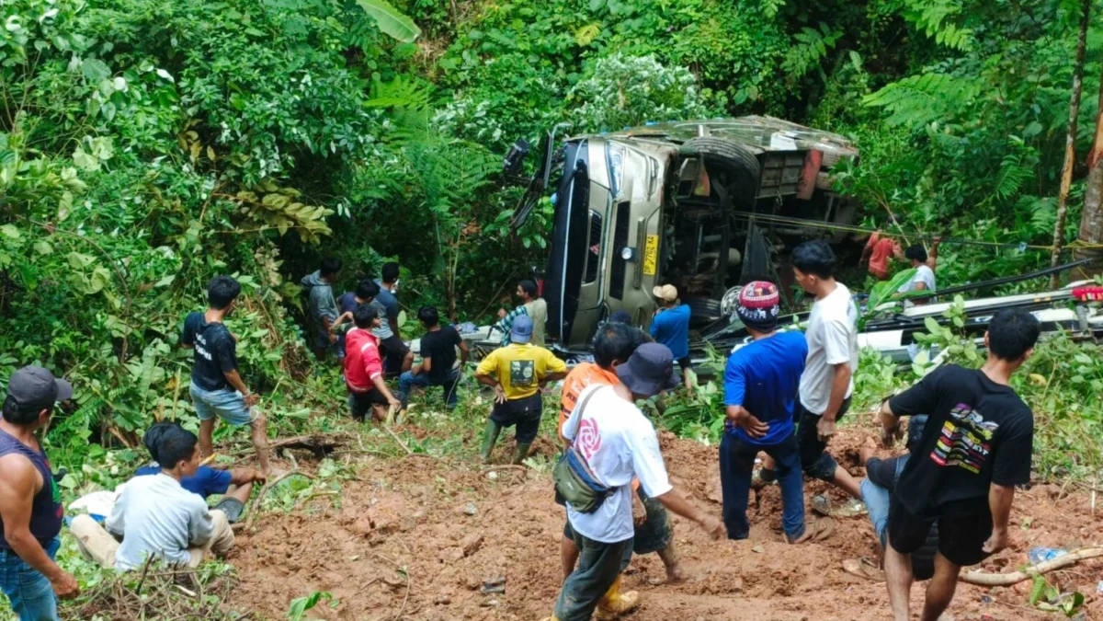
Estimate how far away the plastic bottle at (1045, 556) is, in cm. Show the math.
Endpoints: (1029, 561), (1066, 550)
Actual span ≈ 20.3 cm
Span in pixels = √((1066 − 1029)² + (561 − 550)²) = 39 px
Focal length ≈ 1170 px
Distance = focal length × actual span / span in pixels = 1170 × 20.3 / 39 = 609.0 cm
